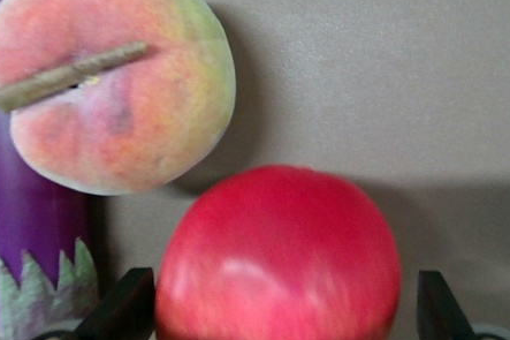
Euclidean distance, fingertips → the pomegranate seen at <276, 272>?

48 millimeters

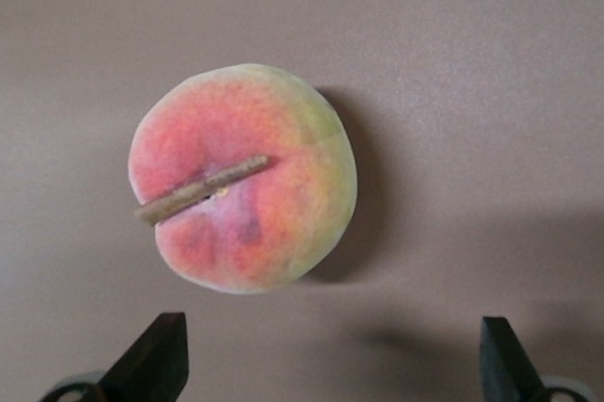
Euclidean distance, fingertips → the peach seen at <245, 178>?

57 millimeters

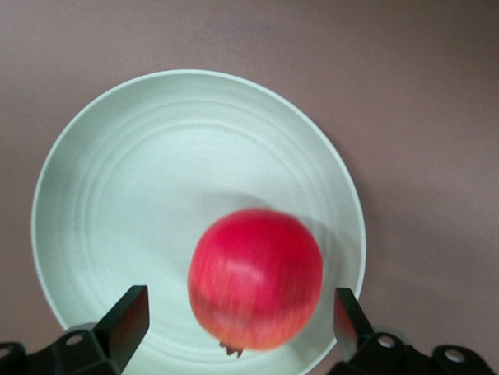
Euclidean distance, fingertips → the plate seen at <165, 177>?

110 millimeters

